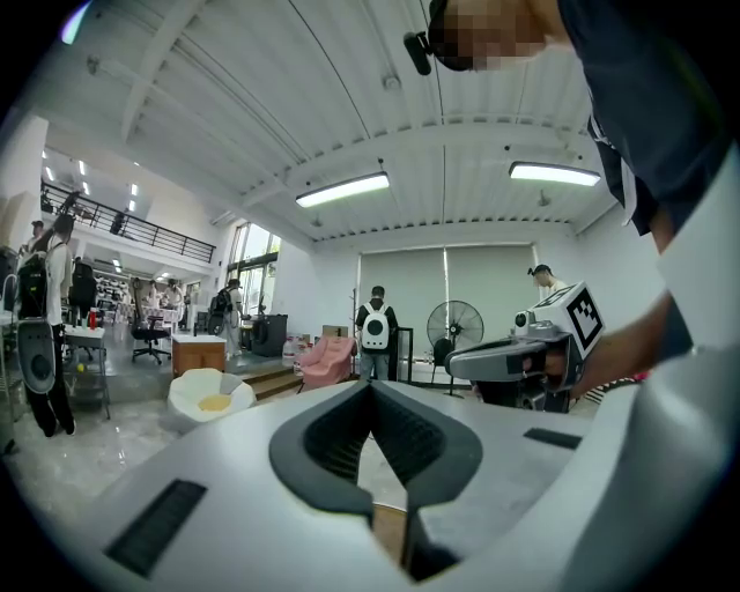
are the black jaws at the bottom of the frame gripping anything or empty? The jaws are empty, with a gap between them.
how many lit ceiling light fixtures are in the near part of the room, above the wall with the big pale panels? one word Two
Camera distance of the fan at column 453, row 327? ~2.33 meters
Let me know the depth of the spot at column 511, row 278. ~2.82 meters
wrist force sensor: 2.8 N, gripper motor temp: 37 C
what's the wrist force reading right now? The wrist force sensor reads 2.8 N.
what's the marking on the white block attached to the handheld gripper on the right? It has a black and white square fiducial-style marker on it.
Let me know the depth of the spot at column 437, row 370. ~2.82 meters
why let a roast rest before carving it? Resting helps the meat keep its juices so less runs out when you cut it.
